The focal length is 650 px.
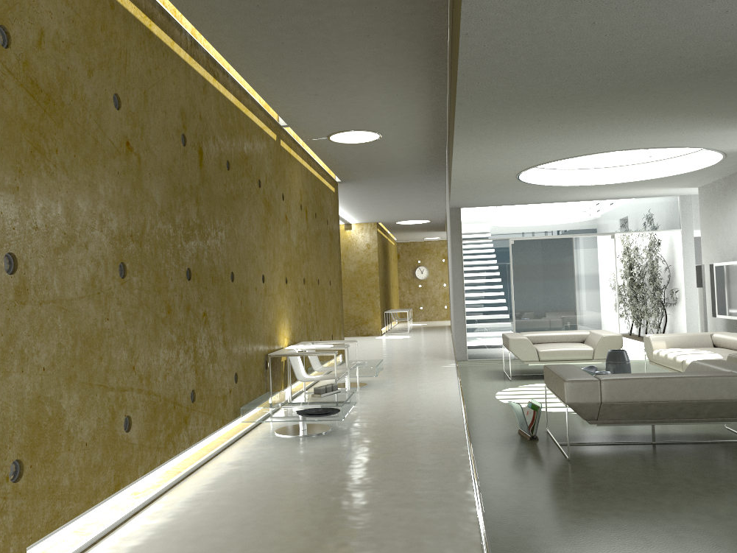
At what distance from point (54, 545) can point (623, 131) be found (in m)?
5.71

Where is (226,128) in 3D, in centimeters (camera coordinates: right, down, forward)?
(-127, -133, 585)

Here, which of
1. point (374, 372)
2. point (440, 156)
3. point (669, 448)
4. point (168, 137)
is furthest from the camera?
point (440, 156)

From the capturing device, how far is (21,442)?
2869mm

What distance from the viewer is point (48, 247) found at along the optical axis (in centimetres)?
313

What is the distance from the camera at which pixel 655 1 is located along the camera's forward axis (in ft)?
11.1

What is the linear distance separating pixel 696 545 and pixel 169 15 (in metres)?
4.58

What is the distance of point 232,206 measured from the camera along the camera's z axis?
19.4ft

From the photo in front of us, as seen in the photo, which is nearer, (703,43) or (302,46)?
(703,43)

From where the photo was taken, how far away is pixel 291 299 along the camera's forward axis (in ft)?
26.4

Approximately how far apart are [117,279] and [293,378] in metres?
4.37

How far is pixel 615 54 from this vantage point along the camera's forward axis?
13.6 ft

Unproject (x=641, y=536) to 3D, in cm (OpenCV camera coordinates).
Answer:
(135, 128, 322)

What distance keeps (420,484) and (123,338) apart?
2074 mm

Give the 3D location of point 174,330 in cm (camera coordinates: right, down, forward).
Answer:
(-135, 38, 453)

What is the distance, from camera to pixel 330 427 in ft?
20.1

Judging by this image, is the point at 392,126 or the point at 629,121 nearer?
the point at 629,121

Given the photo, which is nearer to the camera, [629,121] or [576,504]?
[576,504]

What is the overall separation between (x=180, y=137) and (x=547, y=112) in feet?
9.74

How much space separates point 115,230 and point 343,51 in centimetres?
270

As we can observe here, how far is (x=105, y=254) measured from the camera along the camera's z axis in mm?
3654

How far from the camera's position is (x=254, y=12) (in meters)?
4.69

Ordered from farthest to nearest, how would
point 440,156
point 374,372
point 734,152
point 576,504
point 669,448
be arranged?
point 440,156
point 374,372
point 734,152
point 669,448
point 576,504
